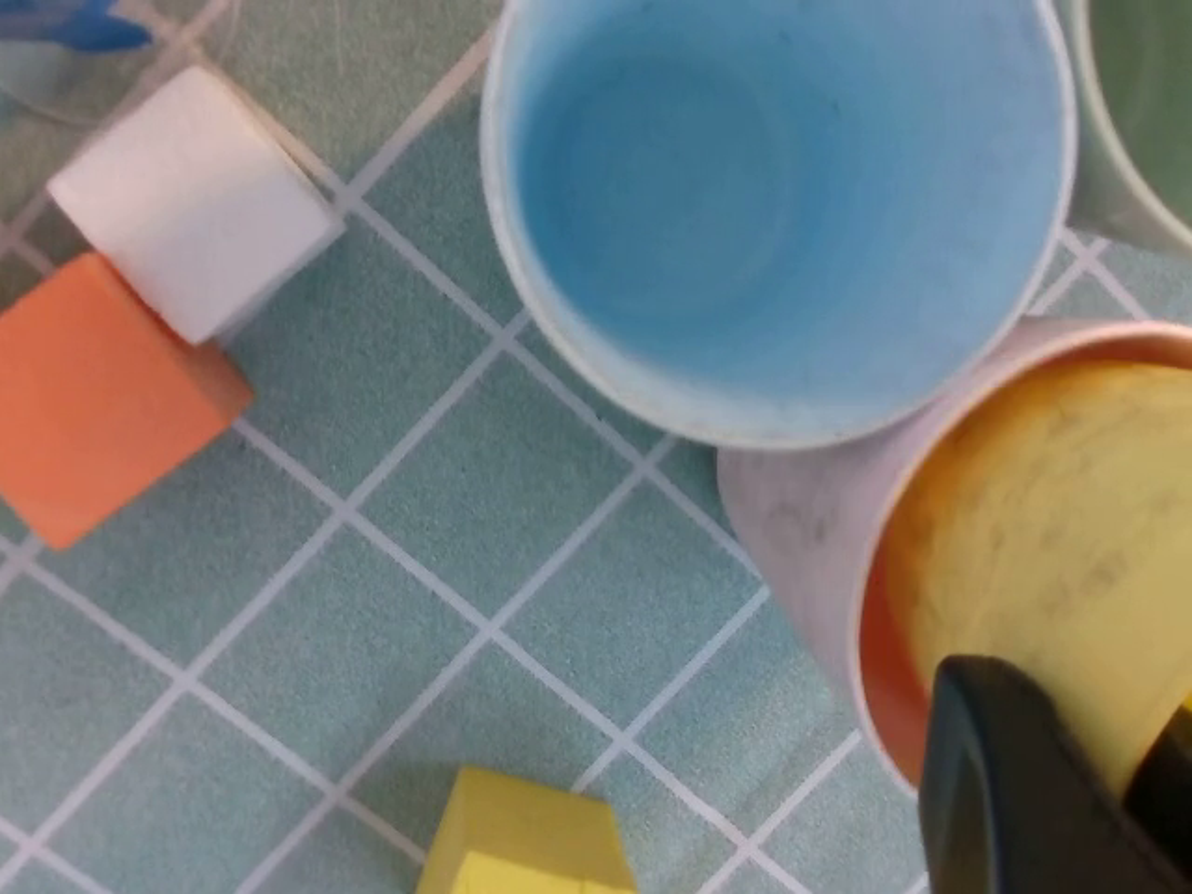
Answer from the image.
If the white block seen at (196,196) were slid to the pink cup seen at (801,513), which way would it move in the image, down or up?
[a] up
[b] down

[b] down

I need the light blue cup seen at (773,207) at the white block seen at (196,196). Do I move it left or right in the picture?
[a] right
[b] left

[b] left

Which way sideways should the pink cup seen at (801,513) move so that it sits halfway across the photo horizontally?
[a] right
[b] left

[b] left

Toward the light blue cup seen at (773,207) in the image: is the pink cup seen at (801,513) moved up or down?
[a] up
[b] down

[a] up

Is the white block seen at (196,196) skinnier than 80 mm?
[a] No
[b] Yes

[b] Yes

